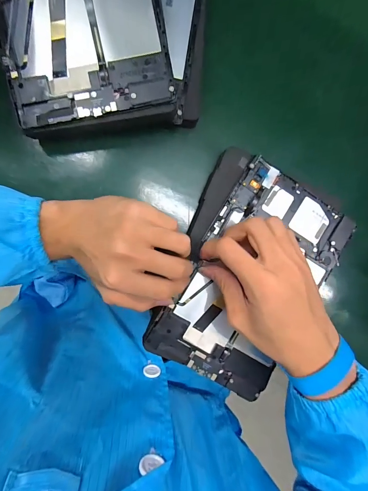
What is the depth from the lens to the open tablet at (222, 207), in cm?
29.9
